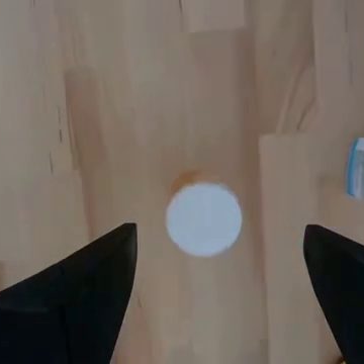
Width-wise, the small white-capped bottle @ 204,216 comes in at 1.8 inches.
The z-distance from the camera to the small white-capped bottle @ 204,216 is 7.6 inches.
